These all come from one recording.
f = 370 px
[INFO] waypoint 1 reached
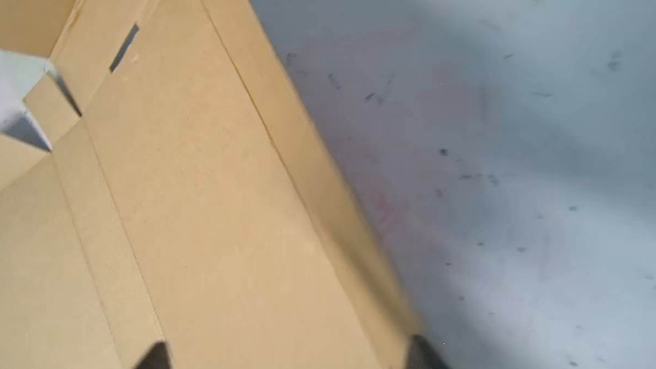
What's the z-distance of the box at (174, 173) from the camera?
Depth: 21.7 cm.
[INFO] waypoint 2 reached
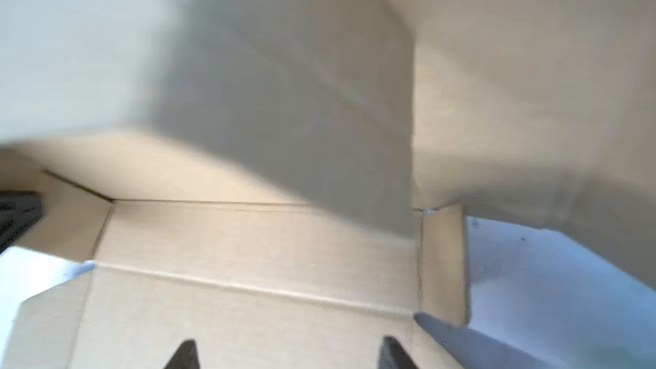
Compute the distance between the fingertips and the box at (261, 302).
It measures 8.9 cm.
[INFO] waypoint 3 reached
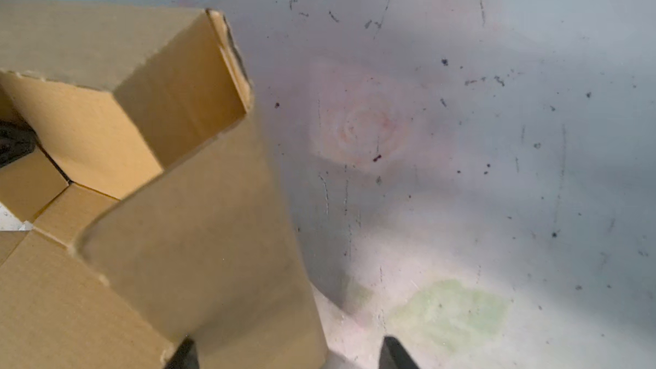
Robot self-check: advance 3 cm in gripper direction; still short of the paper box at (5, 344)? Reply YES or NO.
YES
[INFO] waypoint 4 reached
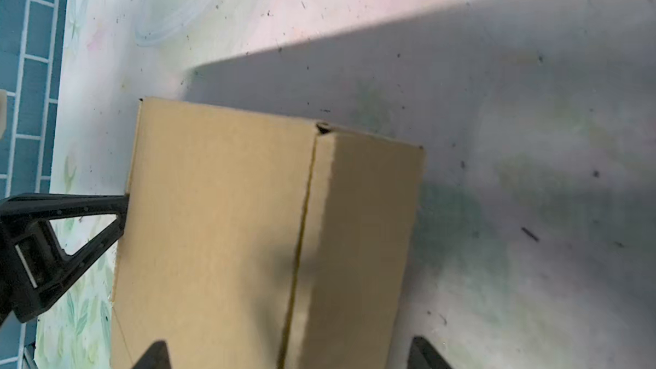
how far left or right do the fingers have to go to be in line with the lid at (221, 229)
Roughly 2.1 cm left for the lid at (221, 229).
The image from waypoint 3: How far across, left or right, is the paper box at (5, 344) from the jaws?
15.1 cm left, more or less.
